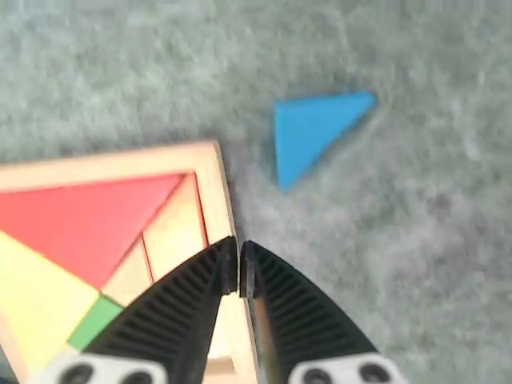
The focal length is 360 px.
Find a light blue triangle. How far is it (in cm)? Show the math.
Position in the image: (311, 133)
Endpoints: (287, 100), (330, 144)
Apparent size = √((330 − 287)² + (144 − 100)²) = 62 px
Physical size ≈ 2.3 cm
Depth = focal length × physical size ÷ apparent size = 360 × 2.3 ÷ 62 = 13.4 cm
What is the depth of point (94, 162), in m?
0.15
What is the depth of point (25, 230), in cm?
16.9
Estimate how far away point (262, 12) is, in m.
0.13
